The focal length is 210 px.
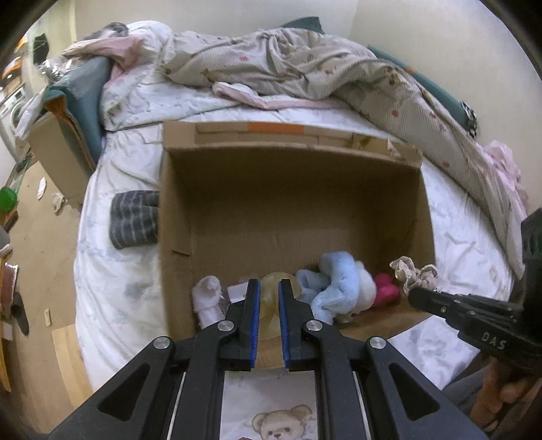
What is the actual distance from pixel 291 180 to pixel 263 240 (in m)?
0.081

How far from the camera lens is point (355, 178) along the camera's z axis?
239mm

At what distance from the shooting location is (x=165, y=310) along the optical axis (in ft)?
0.435

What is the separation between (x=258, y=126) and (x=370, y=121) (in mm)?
482

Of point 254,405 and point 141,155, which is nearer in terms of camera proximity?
point 254,405

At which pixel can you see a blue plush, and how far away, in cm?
(335, 284), 19.9 cm

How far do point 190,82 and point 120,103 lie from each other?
24.7 centimetres

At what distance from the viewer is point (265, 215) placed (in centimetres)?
26.3

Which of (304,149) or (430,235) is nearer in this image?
(304,149)

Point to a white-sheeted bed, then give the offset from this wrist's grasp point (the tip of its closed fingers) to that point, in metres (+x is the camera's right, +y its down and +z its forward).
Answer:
(112, 305), offset (-0.209, 0.065, 0.078)

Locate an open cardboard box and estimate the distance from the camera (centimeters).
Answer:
(176, 210), 18.3 centimeters

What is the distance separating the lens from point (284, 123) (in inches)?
12.82

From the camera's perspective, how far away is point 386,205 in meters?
0.274

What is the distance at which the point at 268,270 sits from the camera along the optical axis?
0.251 m

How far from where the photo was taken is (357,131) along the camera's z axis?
0.523 metres

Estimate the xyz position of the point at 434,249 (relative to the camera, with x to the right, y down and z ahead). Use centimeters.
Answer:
(19.5, 2.3, 18.8)

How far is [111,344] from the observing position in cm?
18.2

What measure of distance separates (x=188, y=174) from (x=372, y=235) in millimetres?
262

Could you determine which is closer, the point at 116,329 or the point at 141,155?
the point at 116,329

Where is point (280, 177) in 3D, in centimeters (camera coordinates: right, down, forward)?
(1.4, -5.9, 23.1)
